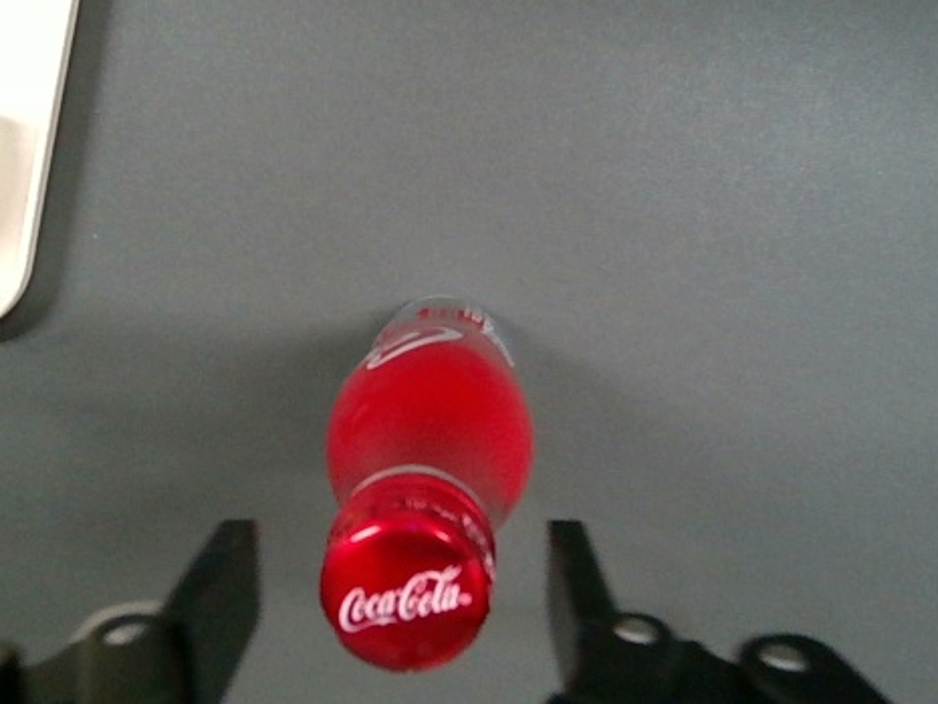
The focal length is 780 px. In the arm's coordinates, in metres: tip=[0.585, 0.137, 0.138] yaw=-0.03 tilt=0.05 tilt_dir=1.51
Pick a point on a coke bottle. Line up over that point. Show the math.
Coke bottle: pixel (428, 471)
Where the gripper would land: (392, 554)
Gap right in the picture ≈ 0.008 m
Gap up in the picture ≈ 0.022 m
Picture right, in the arm's axes = (cos(yaw), sin(yaw)) = (cos(-0.03), sin(-0.03)) = (1.000, -0.030)
Picture up, in the arm's axes = (-sin(yaw), cos(yaw)) = (0.030, 1.000)
Move = gap right × picture right + gap up × picture up = 0.008 × (1.000, -0.030) + 0.022 × (0.030, 1.000) = (0.009, 0.022) m
Goal = tip + move = (0.585, 0.137) + (0.009, 0.022) = (0.594, 0.159) m
Distance to move = √(0.009² + 0.022²) = 0.024 m
Already lined up (within 0.02 m)? 0.024 ≥ 0.02, so no
